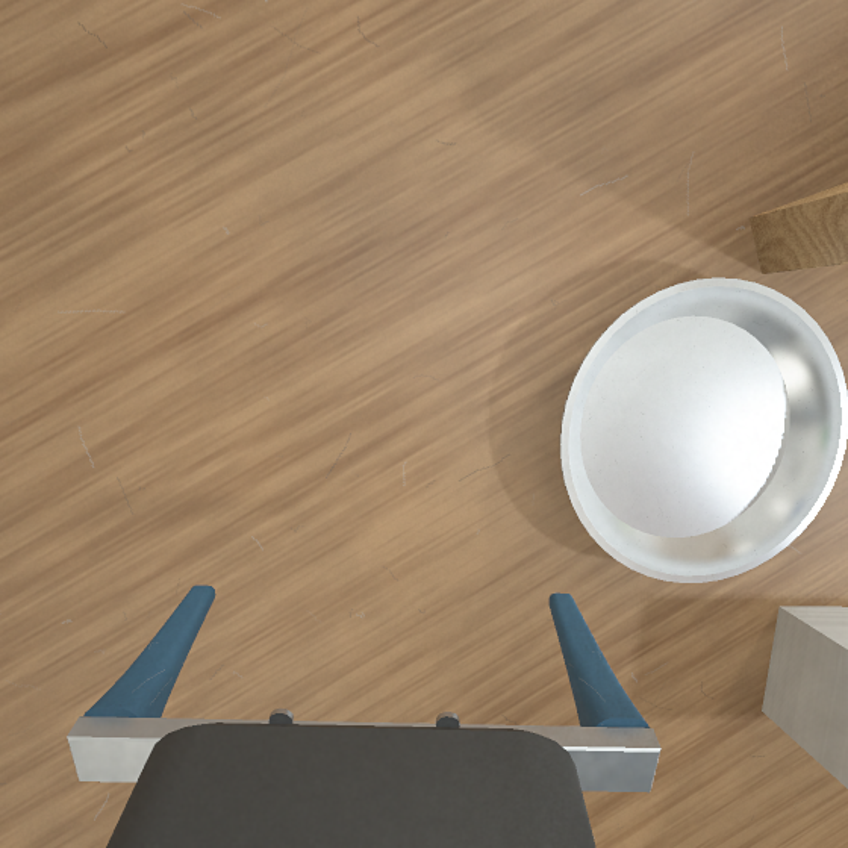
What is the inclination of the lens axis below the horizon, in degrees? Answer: ~78 deg
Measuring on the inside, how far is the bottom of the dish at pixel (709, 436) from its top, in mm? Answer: ~15 mm
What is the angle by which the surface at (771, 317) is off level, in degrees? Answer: ~54 deg
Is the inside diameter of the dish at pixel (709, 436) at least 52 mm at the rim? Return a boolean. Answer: true
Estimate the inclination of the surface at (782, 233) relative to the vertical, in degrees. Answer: ~0 deg
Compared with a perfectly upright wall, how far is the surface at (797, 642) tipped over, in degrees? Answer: ~0 deg
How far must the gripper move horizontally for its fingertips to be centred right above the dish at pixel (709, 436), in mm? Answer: ~131 mm
